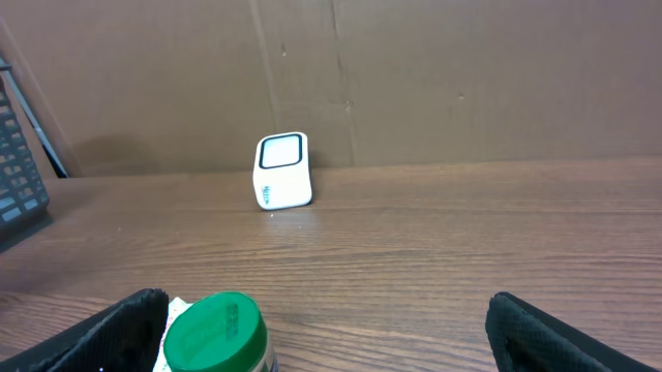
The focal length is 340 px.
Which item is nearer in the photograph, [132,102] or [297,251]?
[297,251]

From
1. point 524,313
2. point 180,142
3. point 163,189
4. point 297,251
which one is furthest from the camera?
point 180,142

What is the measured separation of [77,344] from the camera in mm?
63

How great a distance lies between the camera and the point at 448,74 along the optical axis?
1.764 feet

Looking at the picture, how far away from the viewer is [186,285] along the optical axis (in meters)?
0.406

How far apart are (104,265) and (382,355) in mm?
415

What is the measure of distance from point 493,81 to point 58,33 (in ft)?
2.900

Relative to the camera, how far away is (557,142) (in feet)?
1.762

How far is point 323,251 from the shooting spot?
1.389ft

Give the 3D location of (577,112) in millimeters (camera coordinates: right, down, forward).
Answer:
(383, -111, 510)

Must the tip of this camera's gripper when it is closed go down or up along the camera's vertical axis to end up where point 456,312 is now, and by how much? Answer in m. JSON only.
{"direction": "down", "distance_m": 0.084}

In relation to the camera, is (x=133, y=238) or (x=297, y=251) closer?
(x=297, y=251)

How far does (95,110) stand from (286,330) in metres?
0.767

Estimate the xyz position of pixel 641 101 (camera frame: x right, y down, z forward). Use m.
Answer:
(0.454, -0.120, 0.481)

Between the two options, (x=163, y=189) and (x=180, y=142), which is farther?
(x=180, y=142)

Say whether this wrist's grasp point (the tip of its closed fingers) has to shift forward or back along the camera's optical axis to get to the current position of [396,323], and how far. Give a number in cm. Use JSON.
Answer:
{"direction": "forward", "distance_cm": 21.3}

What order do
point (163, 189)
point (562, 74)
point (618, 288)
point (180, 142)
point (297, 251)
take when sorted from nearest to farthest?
point (618, 288), point (297, 251), point (562, 74), point (163, 189), point (180, 142)

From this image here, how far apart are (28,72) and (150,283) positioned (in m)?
0.744

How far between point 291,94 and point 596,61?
18.86 inches

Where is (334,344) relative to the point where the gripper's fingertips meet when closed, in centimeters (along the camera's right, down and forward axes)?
(0.6, 10.8, 20.3)

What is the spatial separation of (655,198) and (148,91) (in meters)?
0.881

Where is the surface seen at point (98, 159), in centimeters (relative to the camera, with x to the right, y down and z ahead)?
(-59.9, -6.4, 86.9)

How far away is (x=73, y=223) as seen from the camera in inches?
24.40

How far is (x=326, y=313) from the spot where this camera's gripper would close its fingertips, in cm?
25.4

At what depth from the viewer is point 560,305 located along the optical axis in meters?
0.296

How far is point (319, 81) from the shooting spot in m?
0.603

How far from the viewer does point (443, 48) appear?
1.711 ft
